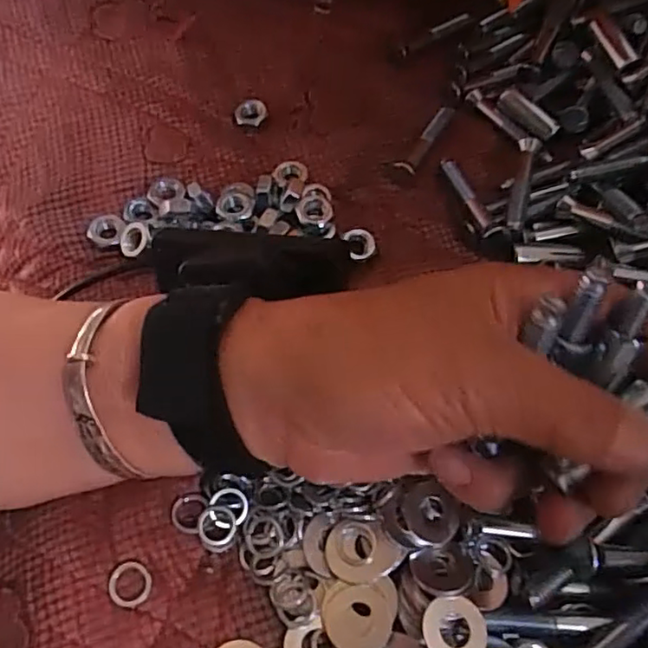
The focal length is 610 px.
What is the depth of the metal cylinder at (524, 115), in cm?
31.3
